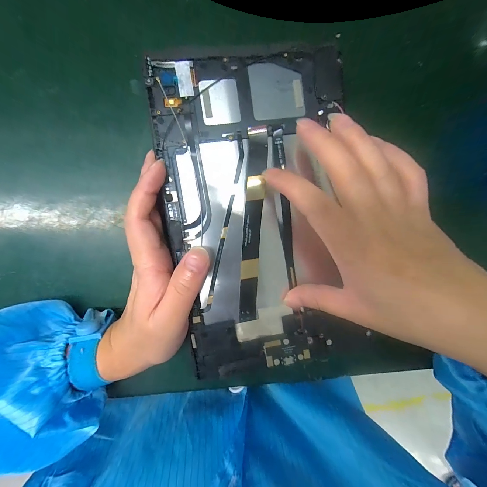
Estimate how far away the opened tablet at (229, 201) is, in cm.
18.6
